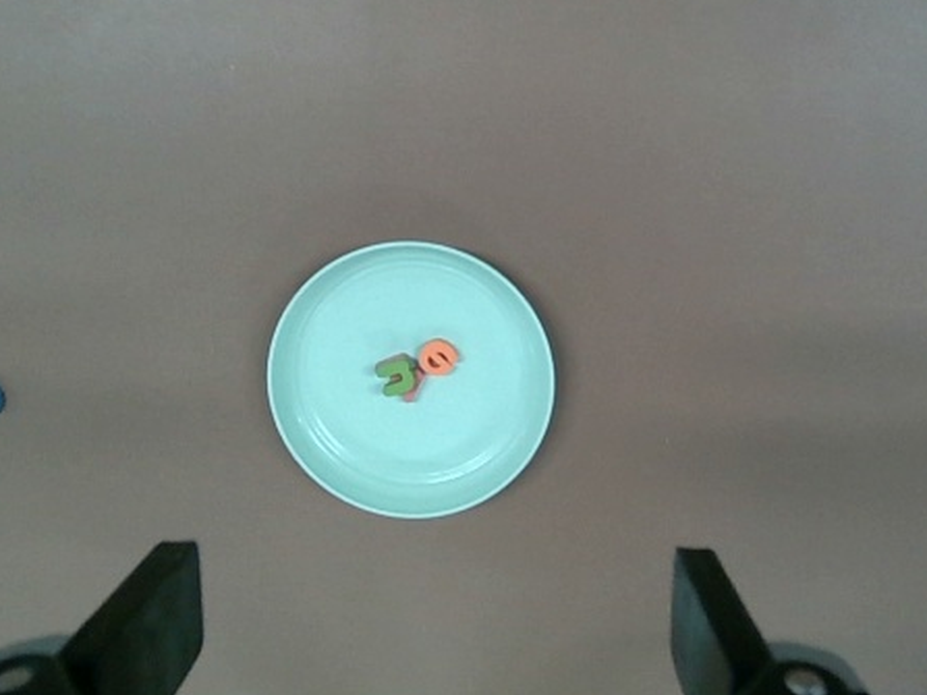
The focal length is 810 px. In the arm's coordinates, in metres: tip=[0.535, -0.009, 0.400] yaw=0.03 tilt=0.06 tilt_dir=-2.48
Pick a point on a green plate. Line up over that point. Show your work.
Green plate: pixel (336, 426)
Going straight down, the gripper lands at: (502, 275)
Gap right in the picture ≈ -0.121 m
Gap up in the picture ≈ -0.112 m
Picture right, in the arm's axes = (cos(yaw), sin(yaw)) = (cos(0.03), sin(0.03)) = (1.000, 0.030)
Picture up, in the arm's axes = (-sin(yaw), cos(yaw)) = (-0.030, 1.000)
Move = gap right · picture right + gap up · picture up = -0.121 · (1.000, 0.030) + (-0.112) · (-0.030, 1.000) = (-0.118, -0.116) m
Target = tip + move = (0.535, -0.009) + (-0.118, -0.116) = (0.417, -0.125) m
Length of the move = √((-0.118)² + (-0.116)²) = 0.165 m
Lined up before moving (within 0.02 m)? 0.165 ≥ 0.02, so no
